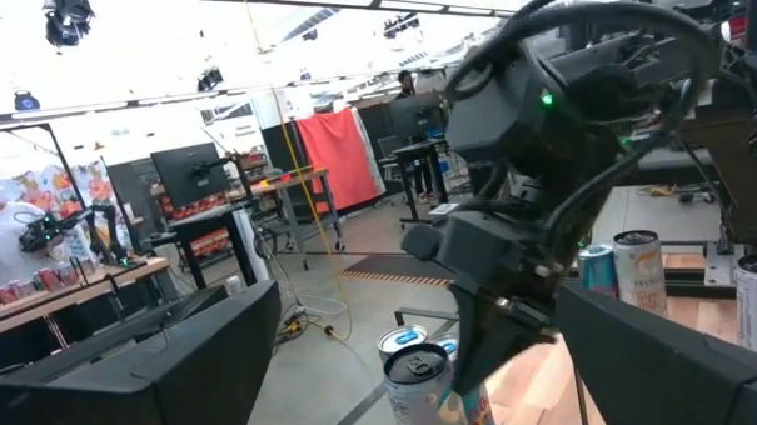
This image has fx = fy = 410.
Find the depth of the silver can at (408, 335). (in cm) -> 41.5 cm or so.
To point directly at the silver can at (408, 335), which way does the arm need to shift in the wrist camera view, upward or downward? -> Shift down.
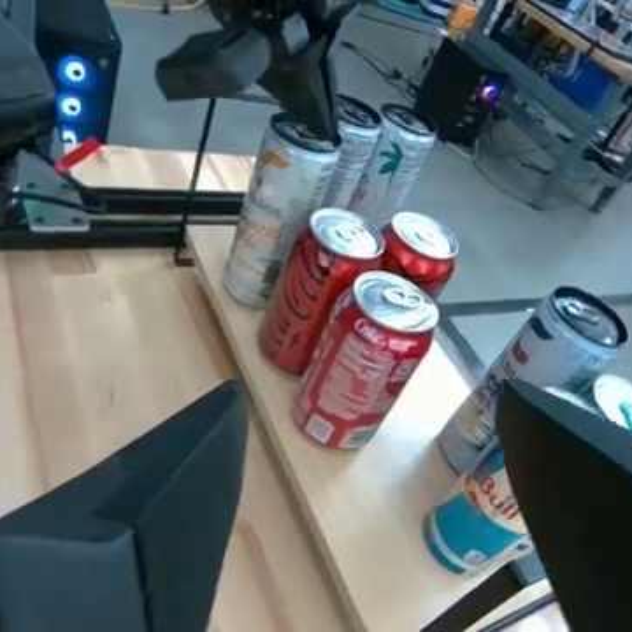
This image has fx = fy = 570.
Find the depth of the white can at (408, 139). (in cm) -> 48.9 cm or so.
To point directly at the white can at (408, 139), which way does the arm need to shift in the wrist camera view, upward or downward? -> Shift up.
